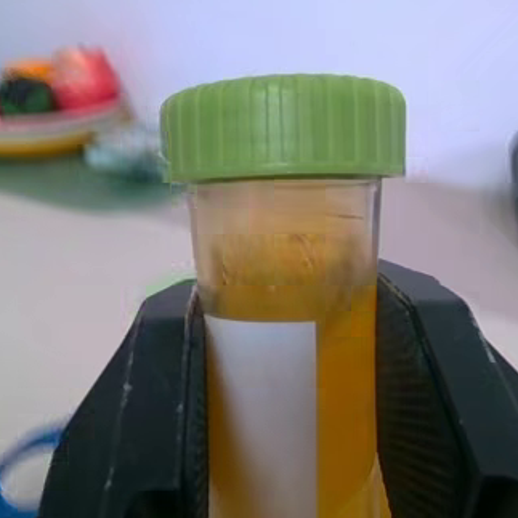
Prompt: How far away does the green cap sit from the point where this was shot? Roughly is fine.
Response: 3 inches

